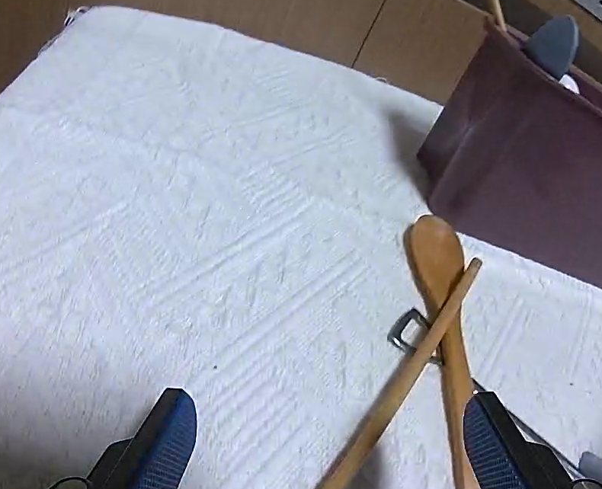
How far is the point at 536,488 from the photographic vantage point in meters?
0.070

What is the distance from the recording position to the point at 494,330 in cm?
21.5

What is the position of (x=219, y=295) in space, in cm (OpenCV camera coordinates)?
(-3.1, 1.9, 17.3)

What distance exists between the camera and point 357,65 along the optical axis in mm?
377

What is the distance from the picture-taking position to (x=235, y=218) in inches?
8.02

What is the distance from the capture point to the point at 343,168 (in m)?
0.261

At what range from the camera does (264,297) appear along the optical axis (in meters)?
0.180

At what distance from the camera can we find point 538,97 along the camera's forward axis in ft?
0.651

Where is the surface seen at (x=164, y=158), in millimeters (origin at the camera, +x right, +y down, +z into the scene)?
(-64, -41, 214)

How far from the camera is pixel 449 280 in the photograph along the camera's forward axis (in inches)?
8.56

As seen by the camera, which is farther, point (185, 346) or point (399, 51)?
point (399, 51)

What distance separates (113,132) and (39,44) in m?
0.225

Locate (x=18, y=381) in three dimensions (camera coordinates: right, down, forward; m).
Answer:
(-0.088, 0.041, 0.122)

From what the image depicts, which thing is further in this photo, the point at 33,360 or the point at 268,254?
the point at 268,254

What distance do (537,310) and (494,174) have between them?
0.081 meters

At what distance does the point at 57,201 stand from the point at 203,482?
12.4 cm

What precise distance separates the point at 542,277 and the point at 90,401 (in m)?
0.256

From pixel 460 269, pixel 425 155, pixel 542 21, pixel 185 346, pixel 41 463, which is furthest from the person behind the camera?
pixel 542 21

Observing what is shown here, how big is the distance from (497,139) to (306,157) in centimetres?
10.3

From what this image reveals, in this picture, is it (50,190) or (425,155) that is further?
(425,155)

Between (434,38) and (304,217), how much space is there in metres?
0.238

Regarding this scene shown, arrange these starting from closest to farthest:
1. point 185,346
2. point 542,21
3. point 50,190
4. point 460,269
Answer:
point 185,346, point 50,190, point 460,269, point 542,21

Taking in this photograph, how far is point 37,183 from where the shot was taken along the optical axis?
17.6cm
